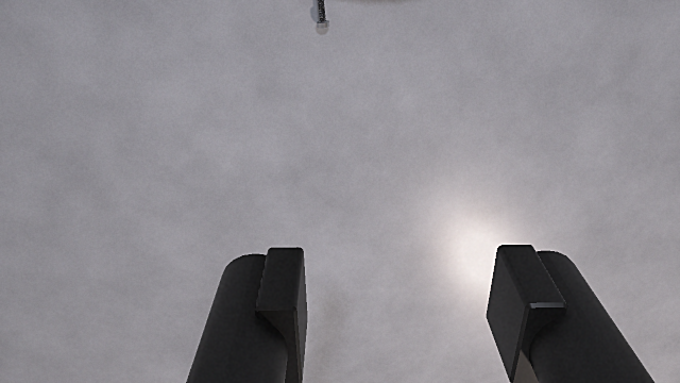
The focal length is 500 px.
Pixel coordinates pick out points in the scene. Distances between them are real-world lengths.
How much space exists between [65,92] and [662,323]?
53.7cm

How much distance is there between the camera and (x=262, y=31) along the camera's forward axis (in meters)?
0.294

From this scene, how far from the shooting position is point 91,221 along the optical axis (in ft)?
1.135

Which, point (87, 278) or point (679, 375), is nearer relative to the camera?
point (87, 278)

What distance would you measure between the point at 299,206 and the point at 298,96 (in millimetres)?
83

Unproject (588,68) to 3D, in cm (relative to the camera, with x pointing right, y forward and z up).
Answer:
(16.5, 33.1, 8.1)

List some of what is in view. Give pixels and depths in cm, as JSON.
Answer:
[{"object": "bolt", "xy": [322, 16], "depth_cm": 28.9}]

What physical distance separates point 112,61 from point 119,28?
0.80 inches

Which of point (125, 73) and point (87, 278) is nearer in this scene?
point (125, 73)

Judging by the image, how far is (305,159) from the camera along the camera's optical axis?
0.341 m

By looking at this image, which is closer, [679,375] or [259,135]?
[259,135]

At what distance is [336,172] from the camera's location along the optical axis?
13.74 inches

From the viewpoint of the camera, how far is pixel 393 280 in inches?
16.01

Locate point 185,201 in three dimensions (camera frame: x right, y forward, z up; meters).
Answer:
(-0.107, 0.346, -0.007)

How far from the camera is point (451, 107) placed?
33.4 centimetres

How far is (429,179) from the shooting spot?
0.361m

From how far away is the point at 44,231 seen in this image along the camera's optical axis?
345mm

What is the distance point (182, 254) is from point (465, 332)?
0.841ft
